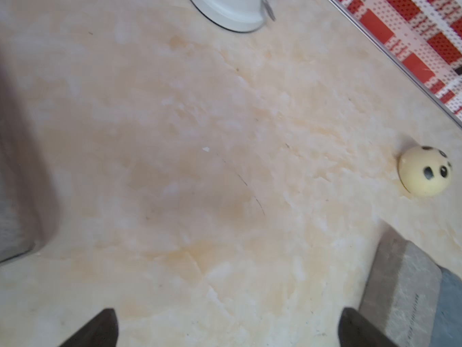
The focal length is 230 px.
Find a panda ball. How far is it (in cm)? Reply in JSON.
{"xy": [423, 165], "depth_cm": 30.3}
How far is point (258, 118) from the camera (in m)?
0.258
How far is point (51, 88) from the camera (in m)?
0.187
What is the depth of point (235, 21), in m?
0.257
